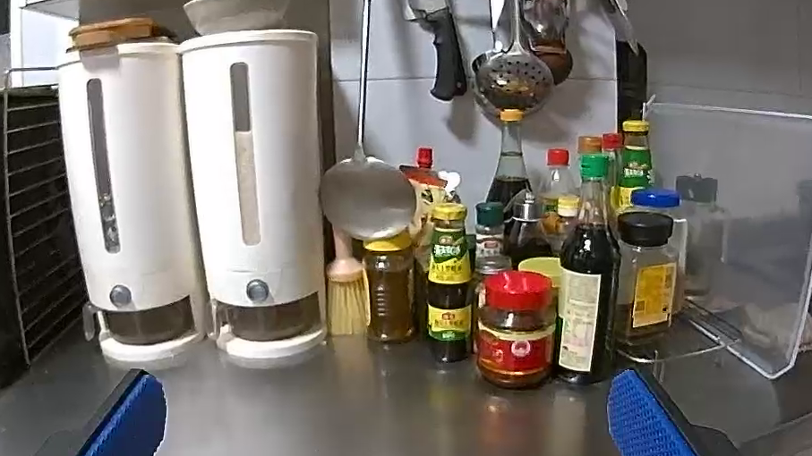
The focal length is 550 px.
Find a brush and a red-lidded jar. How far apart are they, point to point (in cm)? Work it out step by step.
Brush: at (346, 277), depth ≈ 71.0 cm
Red-lidded jar: at (519, 314), depth ≈ 55.4 cm
Offset across the image ≈ 19.1 cm
Depth offset = 71.0 - 55.4 = 15.6 cm
Straight-line distance = sqrt(offset across the image^2 + depth offset^2) = sqrt(19.1^2 + 15.6^2) = 24.7 cm
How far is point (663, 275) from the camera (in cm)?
54.7
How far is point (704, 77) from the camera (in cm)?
95.0
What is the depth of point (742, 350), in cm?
57.0
